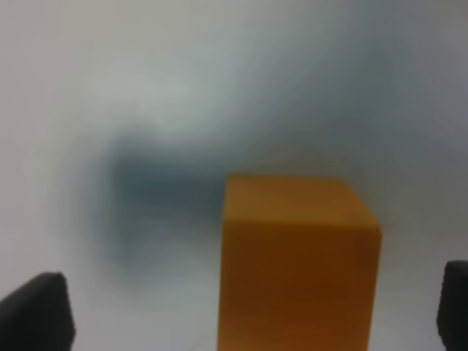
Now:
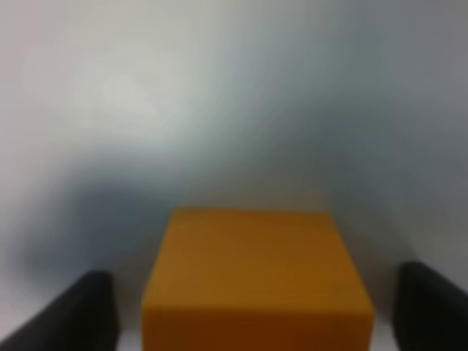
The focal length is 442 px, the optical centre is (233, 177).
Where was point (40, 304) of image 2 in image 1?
[111, 258]
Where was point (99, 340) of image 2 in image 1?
on the gripper
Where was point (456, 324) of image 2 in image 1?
on the gripper
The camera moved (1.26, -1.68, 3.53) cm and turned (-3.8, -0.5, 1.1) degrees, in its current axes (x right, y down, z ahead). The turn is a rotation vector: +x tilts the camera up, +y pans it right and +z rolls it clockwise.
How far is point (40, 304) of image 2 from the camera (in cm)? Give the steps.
In image 1: (111, 258)
Lens distortion: small
Corrected for the turn = (111, 258) rotated by (3.8, 0.5, -1.1) degrees = (118, 230)
Disparity in x = 118 - 40 = 78 px
Pixels from centre = 118 - 233 = -115 px
Depth = (focal length * move right - pixels from centre * move ahead) / disparity = (442 * 1.26 - (-115) * 3.53) / 78 = (556.92 - (-405.95)) / 78 = 962.87 / 78 = 12.3 cm
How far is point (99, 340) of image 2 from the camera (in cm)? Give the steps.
In image 1: it moves with the camera, so can't triangulate
Depth by eye ≈ 10.7 cm
